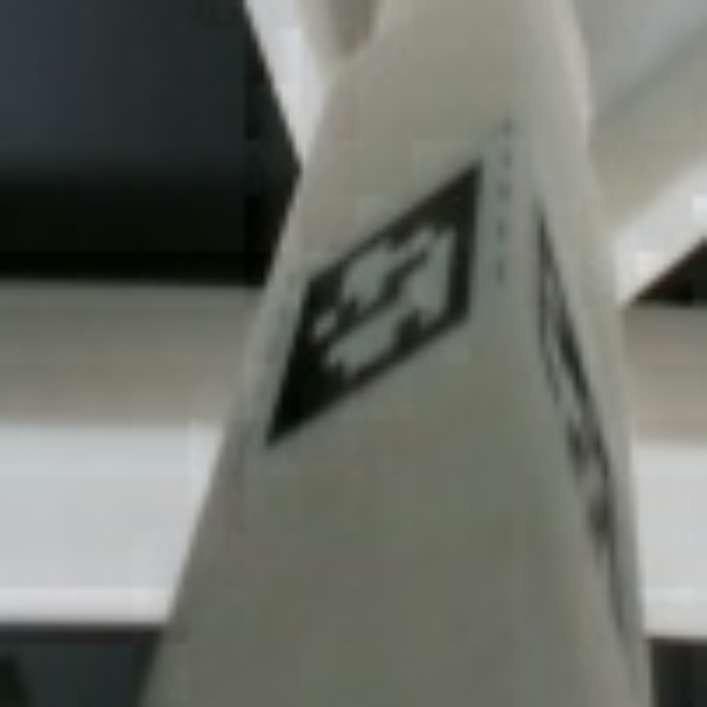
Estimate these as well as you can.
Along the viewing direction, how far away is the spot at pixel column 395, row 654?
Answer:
That's 69 mm.
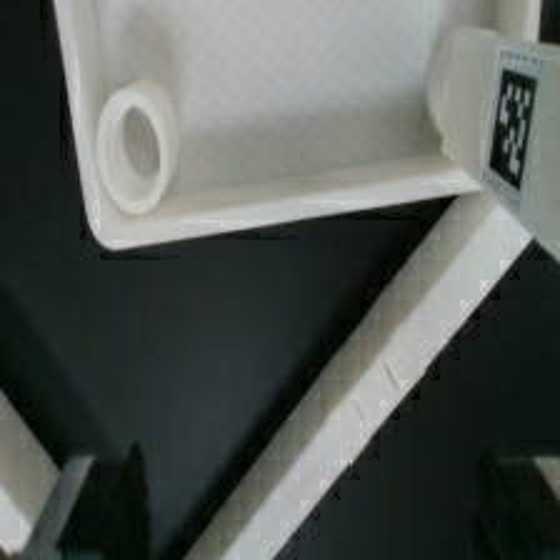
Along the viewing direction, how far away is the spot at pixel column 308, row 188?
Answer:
That's 199 mm.
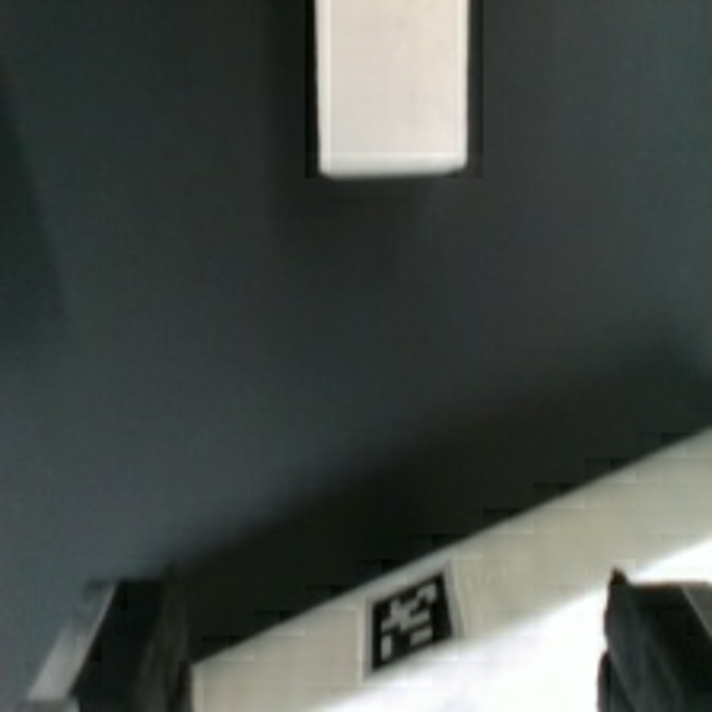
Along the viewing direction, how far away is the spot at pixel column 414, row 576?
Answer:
That's 139 mm.
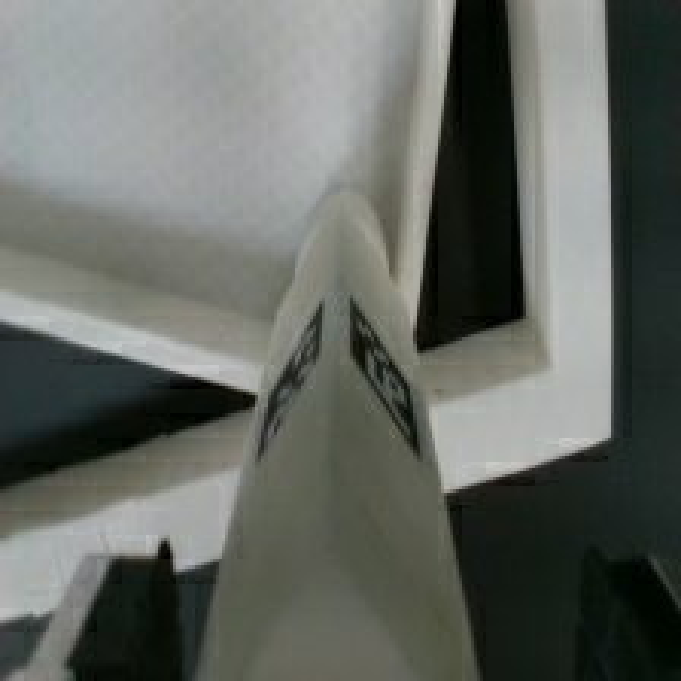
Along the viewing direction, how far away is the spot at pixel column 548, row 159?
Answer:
That's 153 mm.
